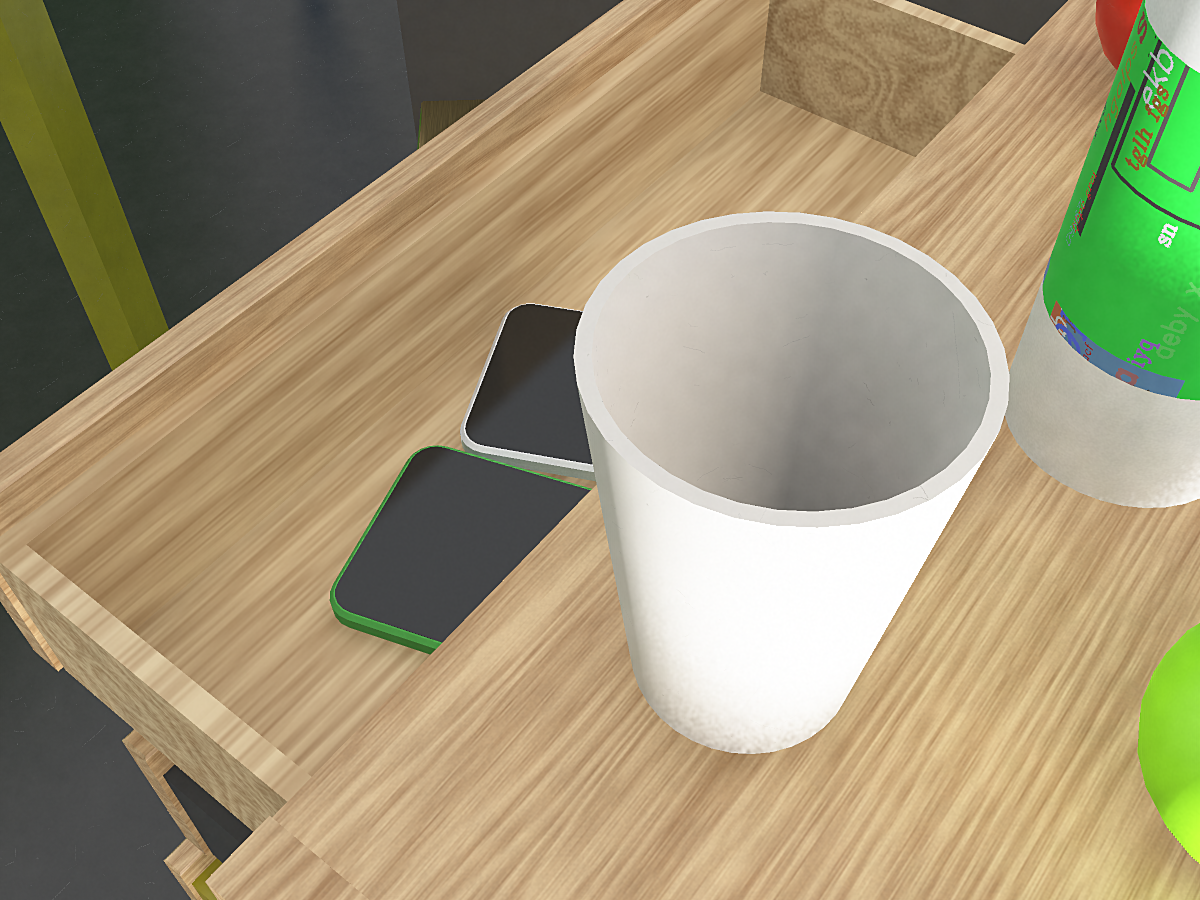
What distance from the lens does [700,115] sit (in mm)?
552

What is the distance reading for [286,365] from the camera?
0.403 metres

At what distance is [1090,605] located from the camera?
0.294 metres

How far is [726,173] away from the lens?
0.550m

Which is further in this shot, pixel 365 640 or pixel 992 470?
pixel 365 640

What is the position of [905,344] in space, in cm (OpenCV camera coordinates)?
(5.7, -2.0, 23.5)

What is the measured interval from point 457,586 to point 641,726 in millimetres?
142

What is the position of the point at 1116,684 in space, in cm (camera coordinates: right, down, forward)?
(11.5, 5.2, 28.1)

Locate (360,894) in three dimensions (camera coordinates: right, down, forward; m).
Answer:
(-0.048, 0.089, 0.251)

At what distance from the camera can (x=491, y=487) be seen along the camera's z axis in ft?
1.412

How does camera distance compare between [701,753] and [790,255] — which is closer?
[790,255]

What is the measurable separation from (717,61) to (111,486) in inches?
12.40

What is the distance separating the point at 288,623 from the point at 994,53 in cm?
34.8

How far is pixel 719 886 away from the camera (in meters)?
0.252

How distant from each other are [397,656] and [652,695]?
149 mm

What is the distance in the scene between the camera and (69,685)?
1.850 m

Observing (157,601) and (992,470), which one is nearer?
(992,470)

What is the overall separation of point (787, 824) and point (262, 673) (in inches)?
7.78

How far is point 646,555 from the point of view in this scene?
0.709ft

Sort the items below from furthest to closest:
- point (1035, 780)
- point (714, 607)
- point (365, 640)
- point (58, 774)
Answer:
point (58, 774), point (365, 640), point (1035, 780), point (714, 607)

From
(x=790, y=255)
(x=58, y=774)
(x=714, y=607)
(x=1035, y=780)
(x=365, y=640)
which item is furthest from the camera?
(x=58, y=774)

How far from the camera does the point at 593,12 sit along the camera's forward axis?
4.026 feet

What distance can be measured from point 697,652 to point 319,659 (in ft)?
0.649
